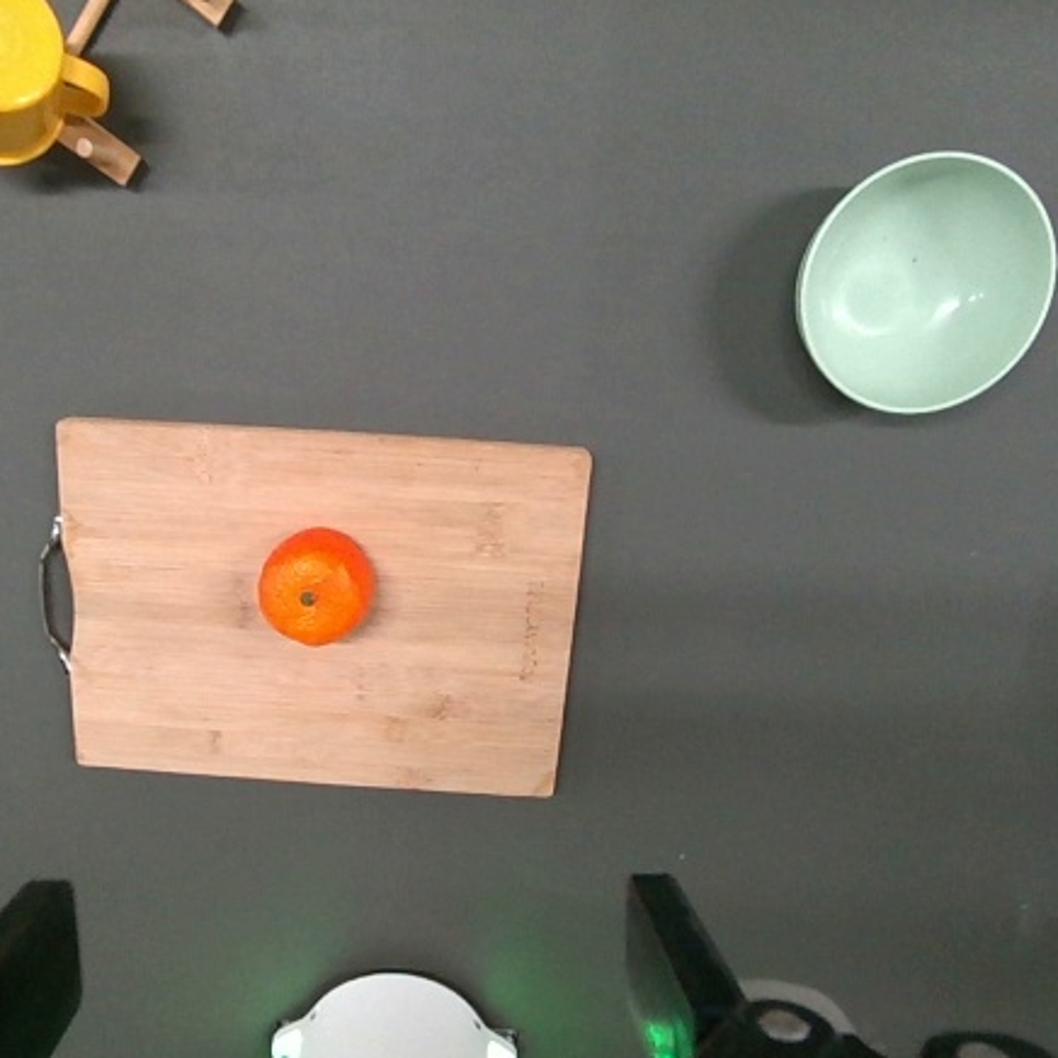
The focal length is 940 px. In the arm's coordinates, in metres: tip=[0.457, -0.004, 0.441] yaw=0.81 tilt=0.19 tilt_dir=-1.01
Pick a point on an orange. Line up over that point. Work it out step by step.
Orange: at (319, 578)
Spot straight below the gripper: (430, 492)
Gap right in the image: about -0.064 m
Gap up in the image: about -0.040 m
Image right, in the arm's axes = (cos(yaw), sin(yaw)) = (cos(0.81), sin(0.81)) = (0.689, 0.724)
Image up, in the arm's axes = (-sin(yaw), cos(yaw)) = (-0.724, 0.689)
Move = gap right * image right + gap up * image up = -0.064 * (0.689, 0.724) + (-0.040) * (-0.724, 0.689) = (-0.015, -0.074) m
Target = tip + move = (0.457, -0.004) + (-0.015, -0.074) = (0.442, -0.078) m
Length of the move = sqrt((-0.015)^2 + (-0.074)^2) = 0.076 m
Lined up before moving (within 0.02 m)? 0.076 >= 0.02, so no
